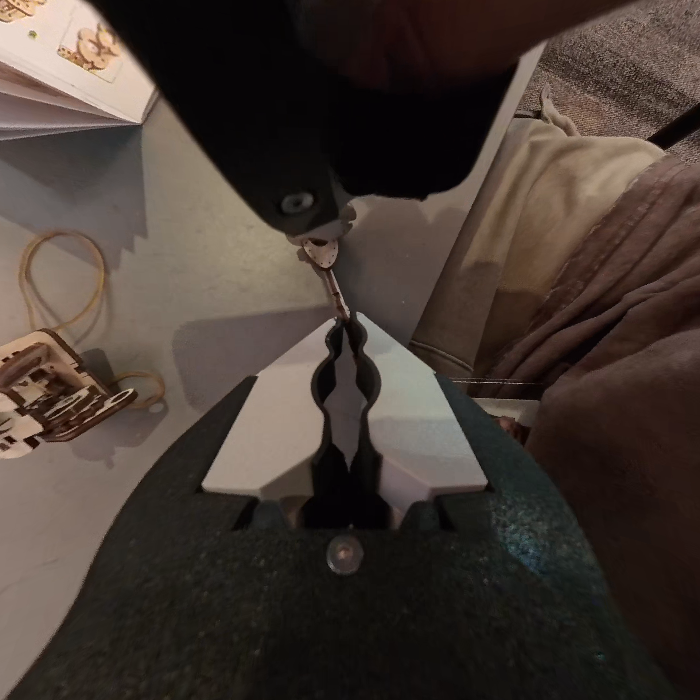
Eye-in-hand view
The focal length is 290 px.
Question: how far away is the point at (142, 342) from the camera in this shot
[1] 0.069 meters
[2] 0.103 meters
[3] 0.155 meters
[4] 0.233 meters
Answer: [3]

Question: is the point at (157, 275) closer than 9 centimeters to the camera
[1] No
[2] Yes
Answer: [1]

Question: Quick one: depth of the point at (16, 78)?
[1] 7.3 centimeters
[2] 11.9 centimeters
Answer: [2]

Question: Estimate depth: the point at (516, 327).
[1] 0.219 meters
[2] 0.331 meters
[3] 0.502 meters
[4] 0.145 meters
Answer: [1]

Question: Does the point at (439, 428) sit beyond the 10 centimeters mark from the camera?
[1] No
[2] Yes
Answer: [1]

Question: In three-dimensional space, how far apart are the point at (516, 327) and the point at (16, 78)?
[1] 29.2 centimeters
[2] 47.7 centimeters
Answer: [1]

